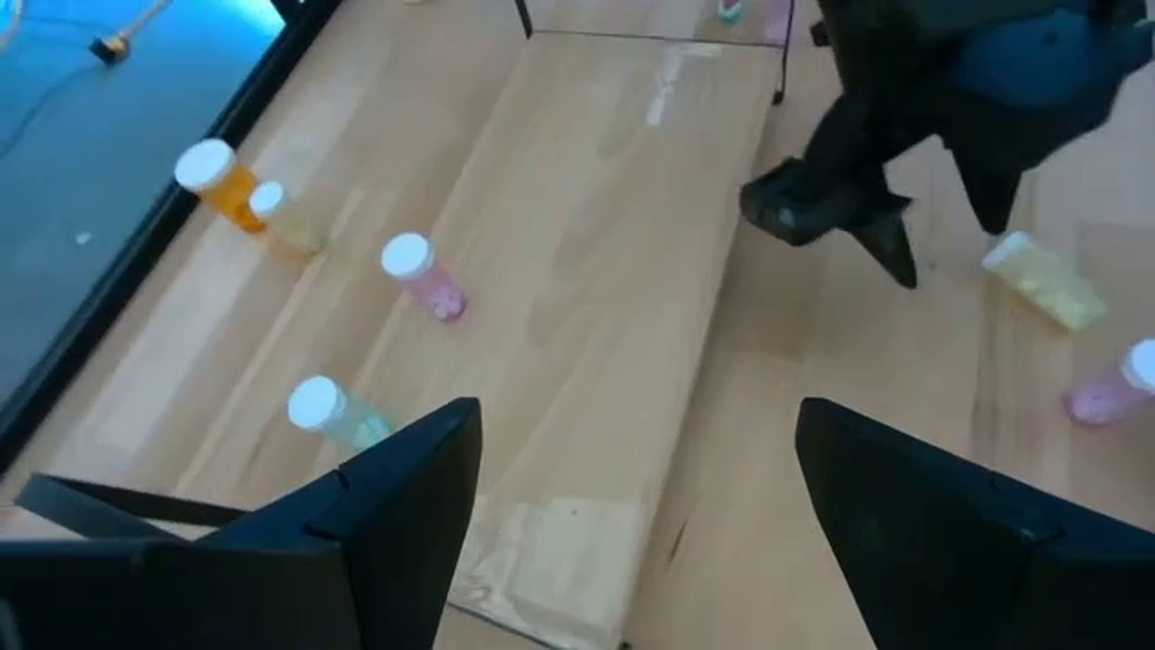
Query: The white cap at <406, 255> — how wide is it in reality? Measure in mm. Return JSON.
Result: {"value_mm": 26}
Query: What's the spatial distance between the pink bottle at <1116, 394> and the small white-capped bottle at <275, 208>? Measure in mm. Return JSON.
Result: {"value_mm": 516}
